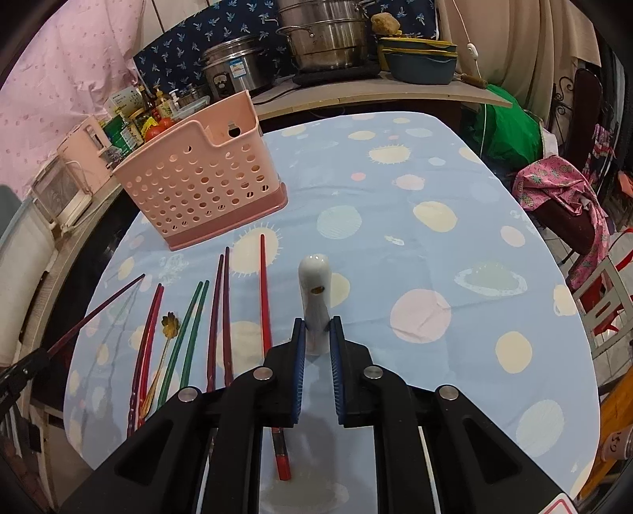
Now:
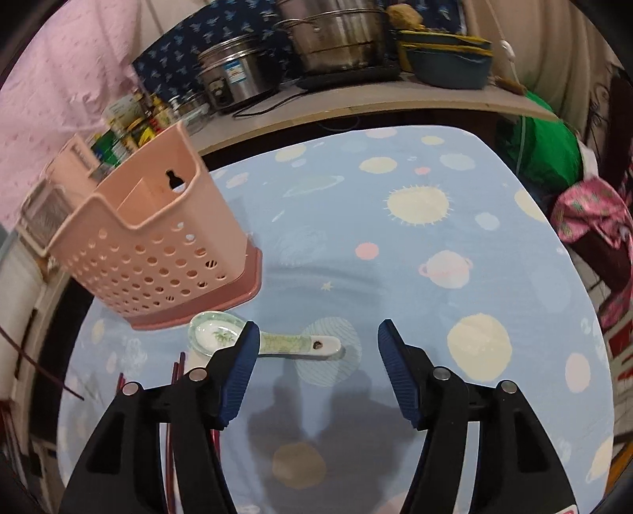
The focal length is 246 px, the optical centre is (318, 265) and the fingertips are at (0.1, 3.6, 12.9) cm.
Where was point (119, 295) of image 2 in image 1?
[175, 208]
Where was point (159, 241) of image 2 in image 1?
[230, 158]
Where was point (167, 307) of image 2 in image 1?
[216, 216]
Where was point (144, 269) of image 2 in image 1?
[211, 180]
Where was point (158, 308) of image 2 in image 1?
[208, 218]
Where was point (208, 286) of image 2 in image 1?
[254, 196]
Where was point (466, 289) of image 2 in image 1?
[422, 190]
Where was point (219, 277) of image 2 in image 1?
[263, 189]
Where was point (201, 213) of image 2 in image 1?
[259, 144]
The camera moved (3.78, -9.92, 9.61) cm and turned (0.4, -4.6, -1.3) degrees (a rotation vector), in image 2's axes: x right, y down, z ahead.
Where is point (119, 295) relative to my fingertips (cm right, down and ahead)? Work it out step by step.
In image 1: (175, 208)
Lens distortion: too large to triangulate
Depth by eye ~ 17.5 cm
Right of the camera ~ -18.8 cm
Down from the camera ~ 2.9 cm
Offset = (right, down, depth) - fingertips = (-18.8, 2.9, 17.5) - (0.1, 3.6, 12.9) = (-18.9, -0.7, 4.6) cm
If I closed now, would that point be between the fingertips? no
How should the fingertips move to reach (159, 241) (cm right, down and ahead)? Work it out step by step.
In image 1: (230, 158)
Lens distortion: too large to triangulate
Depth by eye ~ 14.4 cm
Right of the camera ~ -11.0 cm
Down from the camera ~ -1.7 cm
Offset = (right, down, depth) - fingertips = (-11.0, -1.7, 14.4) - (0.1, 3.6, 12.9) = (-11.1, -5.3, 1.5) cm
If I closed now, would that point be between the fingertips? no
